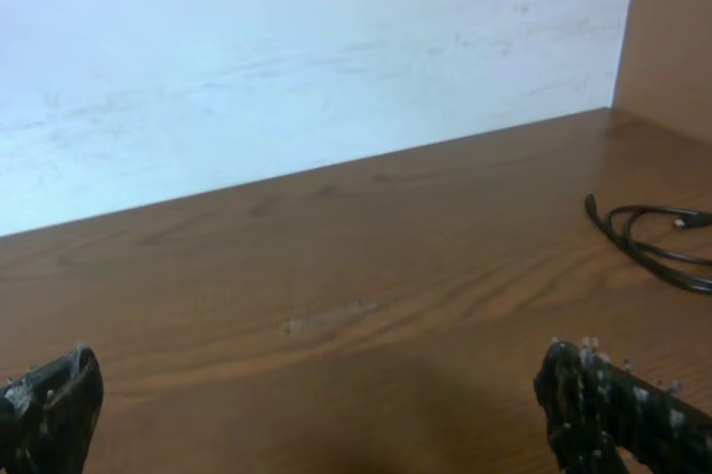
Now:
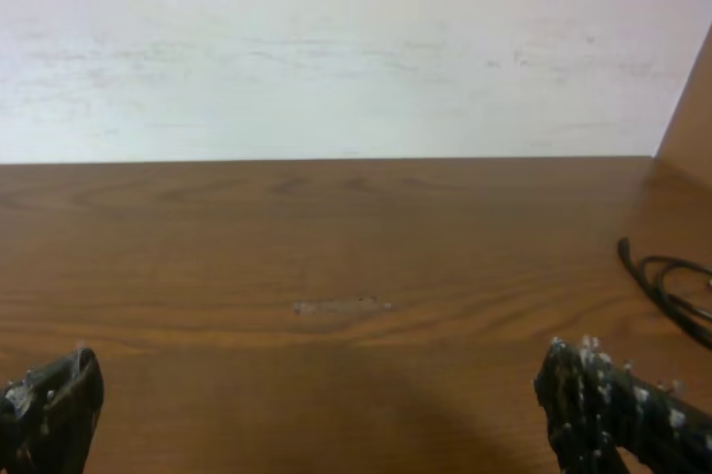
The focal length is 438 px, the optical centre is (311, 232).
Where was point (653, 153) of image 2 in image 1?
[609, 103]
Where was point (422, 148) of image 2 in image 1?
[386, 143]
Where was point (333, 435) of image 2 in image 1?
[338, 444]
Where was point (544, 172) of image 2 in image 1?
[507, 143]
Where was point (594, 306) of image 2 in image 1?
[570, 268]
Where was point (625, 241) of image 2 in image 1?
[590, 197]
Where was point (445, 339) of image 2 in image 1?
[432, 329]
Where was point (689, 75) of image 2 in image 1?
[626, 24]
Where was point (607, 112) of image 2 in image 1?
[556, 73]
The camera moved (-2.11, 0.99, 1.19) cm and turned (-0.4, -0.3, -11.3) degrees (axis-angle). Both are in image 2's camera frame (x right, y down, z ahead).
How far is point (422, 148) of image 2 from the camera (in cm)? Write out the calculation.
Same point in image 1: (386, 143)
Lens distortion: small
Corrected for the turn = (386, 143) rotated by (0.4, 0.3, 11.3) degrees = (405, 156)
Shift in x = 405 − 422 = -17 px
Pixels from centre = 405 − 311 = 94 px
Depth = (focal length × move right − pixels from centre × move ahead) ÷ shift = (438 × (-2.11) − 94 × 1.19) ÷ (-17) = (-924.18 − 111.86) ÷ (-17) = -1036.04 ÷ (-17) = 60.9 cm
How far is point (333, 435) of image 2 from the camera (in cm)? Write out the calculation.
Same point in image 1: (338, 444)
Lens distortion: small
Corrected for the turn = (338, 444) rotated by (0.4, 0.3, 11.3) degrees = (299, 442)
Shift in x = 299 − 333 = -34 px
Pixels from centre = 299 − 311 = -12 px
Depth = (focal length × move right − pixels from centre × move ahead) ÷ shift = (438 × (-2.11) − (-12) × 1.19) ÷ (-34) = (-924.18 − (-14.28)) ÷ (-34) = -909.9 ÷ (-34) = 26.8 cm
